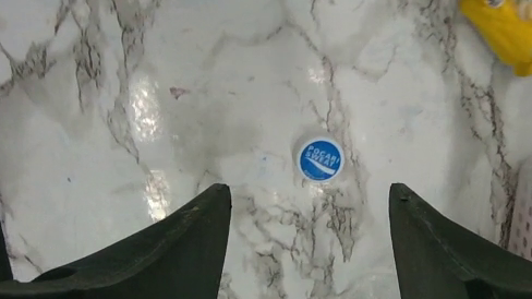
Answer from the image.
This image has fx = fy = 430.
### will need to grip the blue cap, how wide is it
Just about 2.7 centimetres.

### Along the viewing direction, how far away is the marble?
Looks like 23.7 centimetres.

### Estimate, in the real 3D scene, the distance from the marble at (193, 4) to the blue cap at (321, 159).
Somewhere around 11.3 centimetres.

